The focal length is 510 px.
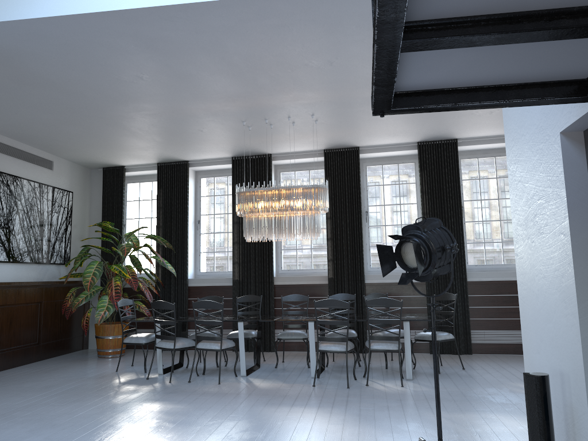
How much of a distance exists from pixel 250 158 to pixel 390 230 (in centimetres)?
269

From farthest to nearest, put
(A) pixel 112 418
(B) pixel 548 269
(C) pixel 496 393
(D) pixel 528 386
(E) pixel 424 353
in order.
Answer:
(E) pixel 424 353, (C) pixel 496 393, (A) pixel 112 418, (B) pixel 548 269, (D) pixel 528 386

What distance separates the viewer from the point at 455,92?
2.17 meters

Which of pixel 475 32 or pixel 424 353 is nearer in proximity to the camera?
pixel 475 32

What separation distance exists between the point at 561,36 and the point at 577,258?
4.42 ft

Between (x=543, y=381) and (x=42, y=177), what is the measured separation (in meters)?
7.86

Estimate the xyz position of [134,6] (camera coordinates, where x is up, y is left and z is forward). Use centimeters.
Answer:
(151, 125, 398)

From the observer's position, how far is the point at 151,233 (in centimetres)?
957

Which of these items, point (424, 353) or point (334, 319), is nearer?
point (334, 319)

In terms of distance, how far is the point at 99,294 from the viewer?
838cm

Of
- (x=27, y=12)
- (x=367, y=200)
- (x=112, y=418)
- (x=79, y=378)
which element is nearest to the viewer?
(x=27, y=12)

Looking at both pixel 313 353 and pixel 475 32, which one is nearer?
pixel 475 32

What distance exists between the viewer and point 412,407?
4641 millimetres

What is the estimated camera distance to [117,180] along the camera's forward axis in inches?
371

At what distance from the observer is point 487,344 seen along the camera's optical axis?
7595mm

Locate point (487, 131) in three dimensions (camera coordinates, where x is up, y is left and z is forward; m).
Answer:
(1.04, -2.91, 7.65)

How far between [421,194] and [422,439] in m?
5.11

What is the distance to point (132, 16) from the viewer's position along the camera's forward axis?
4.10 metres

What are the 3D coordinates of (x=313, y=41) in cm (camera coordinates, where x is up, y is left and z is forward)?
(143, -17, 461)

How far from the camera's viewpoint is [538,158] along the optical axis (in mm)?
2906

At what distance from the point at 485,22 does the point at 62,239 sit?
8.44 meters

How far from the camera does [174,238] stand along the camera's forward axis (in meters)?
8.98

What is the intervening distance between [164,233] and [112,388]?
3.62 m
